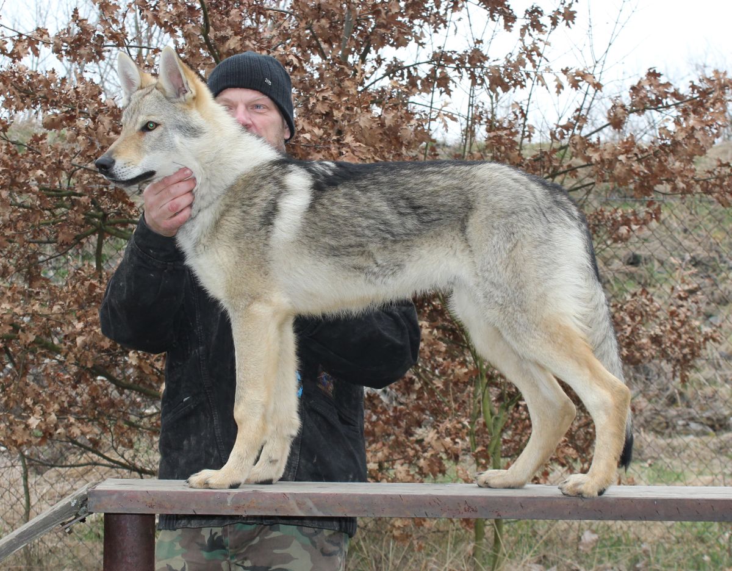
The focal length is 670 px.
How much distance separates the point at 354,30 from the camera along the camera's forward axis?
573 cm

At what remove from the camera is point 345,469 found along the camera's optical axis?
133 inches

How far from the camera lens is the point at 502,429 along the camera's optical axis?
5.88 metres

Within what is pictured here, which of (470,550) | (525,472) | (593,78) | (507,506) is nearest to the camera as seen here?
(507,506)

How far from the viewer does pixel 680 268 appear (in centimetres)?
603

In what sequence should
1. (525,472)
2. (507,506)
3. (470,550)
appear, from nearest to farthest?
(507,506) < (525,472) < (470,550)

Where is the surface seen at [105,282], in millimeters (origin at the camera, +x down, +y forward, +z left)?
(-28, 5504, 2146)

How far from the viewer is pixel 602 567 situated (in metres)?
5.90

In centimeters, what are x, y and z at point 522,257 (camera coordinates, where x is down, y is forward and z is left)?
(-13, 317, -74)

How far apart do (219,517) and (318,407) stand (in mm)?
735

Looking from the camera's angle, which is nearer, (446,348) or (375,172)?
(375,172)

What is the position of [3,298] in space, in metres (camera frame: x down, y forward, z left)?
(0.10, 5.04, 2.73)

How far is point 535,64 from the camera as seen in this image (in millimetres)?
5289

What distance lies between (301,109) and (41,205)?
2.17 metres

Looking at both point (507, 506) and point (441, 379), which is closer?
point (507, 506)

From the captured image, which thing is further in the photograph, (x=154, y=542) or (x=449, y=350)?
(x=449, y=350)

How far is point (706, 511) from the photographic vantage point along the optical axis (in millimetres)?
2637

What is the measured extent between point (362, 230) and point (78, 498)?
176 centimetres

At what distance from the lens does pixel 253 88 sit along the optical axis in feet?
13.2

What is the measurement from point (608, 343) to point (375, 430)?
9.31 feet

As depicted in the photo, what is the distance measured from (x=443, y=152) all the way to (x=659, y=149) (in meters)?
2.21

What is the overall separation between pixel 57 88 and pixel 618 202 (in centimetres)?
518

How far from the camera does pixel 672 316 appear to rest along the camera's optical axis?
19.1 feet
